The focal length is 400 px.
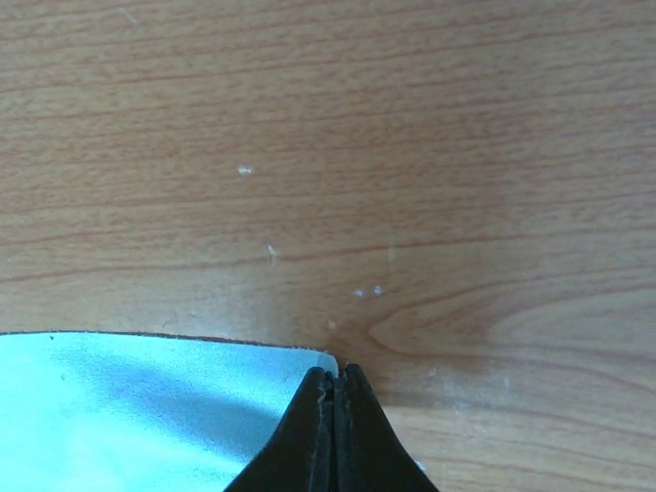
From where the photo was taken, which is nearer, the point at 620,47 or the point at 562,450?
the point at 620,47

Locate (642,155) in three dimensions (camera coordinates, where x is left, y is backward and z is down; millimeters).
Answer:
(-62, -78, -18)

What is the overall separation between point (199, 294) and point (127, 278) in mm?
18

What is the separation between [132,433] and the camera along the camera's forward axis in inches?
4.15

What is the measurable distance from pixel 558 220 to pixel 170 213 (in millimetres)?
84

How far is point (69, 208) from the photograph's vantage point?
9.4 cm

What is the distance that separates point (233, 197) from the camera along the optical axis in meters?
0.089

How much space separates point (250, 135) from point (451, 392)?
7.5cm

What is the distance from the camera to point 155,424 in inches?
4.09

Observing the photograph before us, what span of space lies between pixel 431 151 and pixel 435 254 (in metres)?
0.022

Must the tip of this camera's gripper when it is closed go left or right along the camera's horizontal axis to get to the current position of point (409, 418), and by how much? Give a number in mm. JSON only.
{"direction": "right", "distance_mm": 19}

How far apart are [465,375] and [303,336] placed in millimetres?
39

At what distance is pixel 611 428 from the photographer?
93mm

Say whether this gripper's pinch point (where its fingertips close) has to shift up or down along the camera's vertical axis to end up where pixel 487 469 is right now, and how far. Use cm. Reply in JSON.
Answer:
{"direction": "down", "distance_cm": 2.4}

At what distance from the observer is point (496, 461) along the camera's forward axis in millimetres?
98

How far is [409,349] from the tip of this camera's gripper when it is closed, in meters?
0.019

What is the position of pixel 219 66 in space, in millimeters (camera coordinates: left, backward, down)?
(22, -83, -37)

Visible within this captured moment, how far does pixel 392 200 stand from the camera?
3.37 inches

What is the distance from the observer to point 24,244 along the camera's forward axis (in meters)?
0.097

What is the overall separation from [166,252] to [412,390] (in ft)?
0.219

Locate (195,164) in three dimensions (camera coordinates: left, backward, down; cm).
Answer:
(2.9, -8.8, -1.8)

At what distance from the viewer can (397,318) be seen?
92 mm

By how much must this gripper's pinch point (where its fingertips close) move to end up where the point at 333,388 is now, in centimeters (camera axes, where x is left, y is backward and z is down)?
(0.0, 1.1, -0.2)
